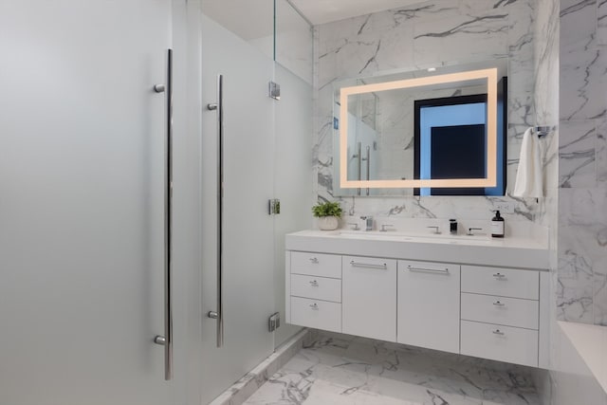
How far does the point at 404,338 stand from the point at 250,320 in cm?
85

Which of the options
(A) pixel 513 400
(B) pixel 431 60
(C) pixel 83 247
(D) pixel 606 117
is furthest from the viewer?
(B) pixel 431 60

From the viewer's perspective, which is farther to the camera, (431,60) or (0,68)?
(431,60)

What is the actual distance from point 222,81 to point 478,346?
1737 mm

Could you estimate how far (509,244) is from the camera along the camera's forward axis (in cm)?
178

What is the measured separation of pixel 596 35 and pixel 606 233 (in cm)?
77

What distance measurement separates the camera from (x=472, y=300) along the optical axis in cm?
175

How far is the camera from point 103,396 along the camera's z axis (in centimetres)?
121

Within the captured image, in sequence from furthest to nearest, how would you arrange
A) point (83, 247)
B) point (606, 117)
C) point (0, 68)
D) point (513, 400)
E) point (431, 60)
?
1. point (431, 60)
2. point (513, 400)
3. point (606, 117)
4. point (83, 247)
5. point (0, 68)

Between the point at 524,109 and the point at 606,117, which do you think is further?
the point at 524,109

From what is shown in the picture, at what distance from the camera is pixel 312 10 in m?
2.47

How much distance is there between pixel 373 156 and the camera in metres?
2.51

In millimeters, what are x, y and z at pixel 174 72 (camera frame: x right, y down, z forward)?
(-530, -536, 1452)

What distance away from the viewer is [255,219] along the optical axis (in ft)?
6.64

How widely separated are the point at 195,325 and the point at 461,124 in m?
1.94

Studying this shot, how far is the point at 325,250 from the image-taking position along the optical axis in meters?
2.09

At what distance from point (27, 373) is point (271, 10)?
6.79 ft

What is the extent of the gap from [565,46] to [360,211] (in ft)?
4.86

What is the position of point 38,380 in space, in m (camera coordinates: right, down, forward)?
(-0.77, 0.52, 1.02)

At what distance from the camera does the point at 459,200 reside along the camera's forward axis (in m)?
2.26

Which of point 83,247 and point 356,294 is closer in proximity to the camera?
point 83,247

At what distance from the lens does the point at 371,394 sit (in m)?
1.93

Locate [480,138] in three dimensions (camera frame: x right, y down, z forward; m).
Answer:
(1.10, -0.40, 2.19)
